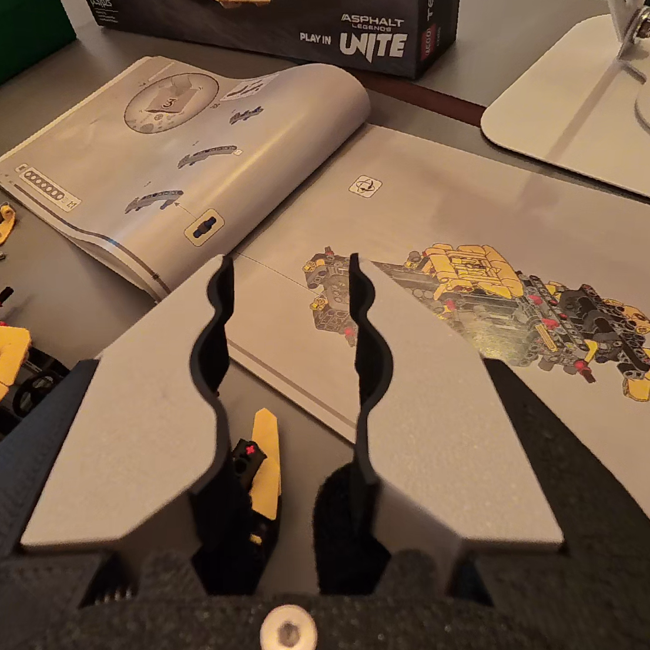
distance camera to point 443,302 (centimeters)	24.2
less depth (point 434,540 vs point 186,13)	point 434,540
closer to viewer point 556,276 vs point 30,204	point 556,276
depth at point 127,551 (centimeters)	6.2
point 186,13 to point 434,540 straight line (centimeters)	49.3
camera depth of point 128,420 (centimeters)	7.9
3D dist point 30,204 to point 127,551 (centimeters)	36.3
